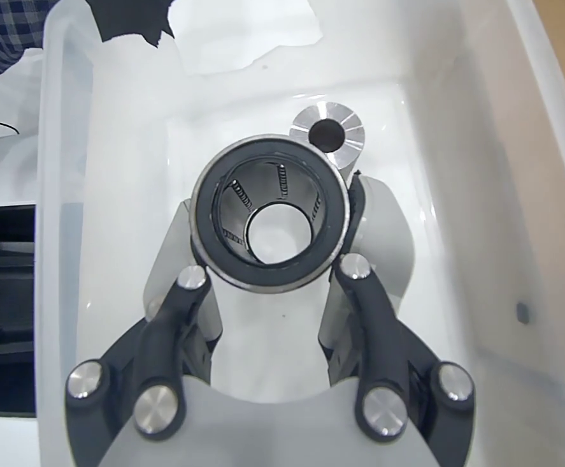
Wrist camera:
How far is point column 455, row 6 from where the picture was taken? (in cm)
13.0 cm.

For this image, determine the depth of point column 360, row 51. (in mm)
169 mm.

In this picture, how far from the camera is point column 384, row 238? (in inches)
3.9 in.

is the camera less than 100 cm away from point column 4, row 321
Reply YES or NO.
YES.

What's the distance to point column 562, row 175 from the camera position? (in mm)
96 mm.

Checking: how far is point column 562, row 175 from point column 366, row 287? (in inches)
3.2 in.

